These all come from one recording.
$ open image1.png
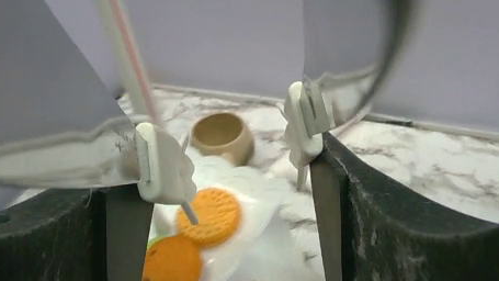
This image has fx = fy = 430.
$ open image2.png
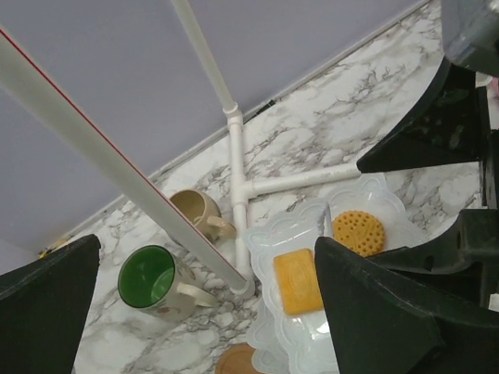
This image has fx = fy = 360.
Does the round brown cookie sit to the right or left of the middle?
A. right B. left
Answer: A.
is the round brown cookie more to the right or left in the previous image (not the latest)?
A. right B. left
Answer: B.
